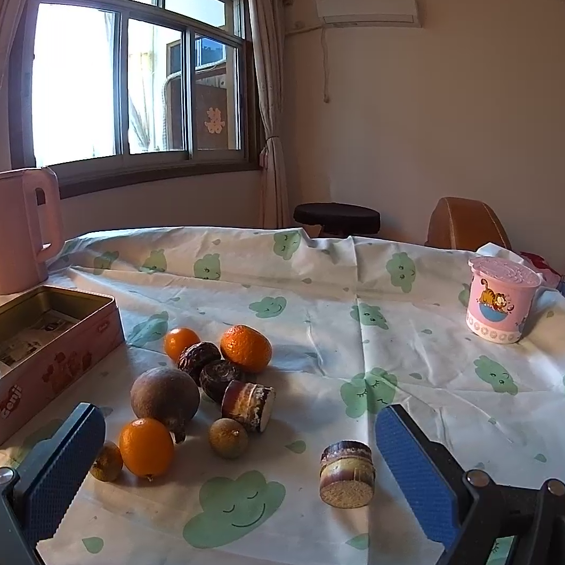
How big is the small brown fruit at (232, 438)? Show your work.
True size: about 2.6 cm
Opposite edges: (208, 438), (248, 438)
Size in pixels = 248 - 208 = 40 px
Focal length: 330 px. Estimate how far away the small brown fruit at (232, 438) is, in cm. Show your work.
Depth = focal length * true size / size in pixels = 330 * 2.6 / 40 = 21.4 cm
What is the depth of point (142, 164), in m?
1.569
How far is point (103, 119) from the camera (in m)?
1.320
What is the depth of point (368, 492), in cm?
15.3
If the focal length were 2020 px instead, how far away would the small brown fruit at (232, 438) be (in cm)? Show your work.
Depth = focal length * true size / size in pixels = 2020 * 2.6 / 40 = 131.3 cm
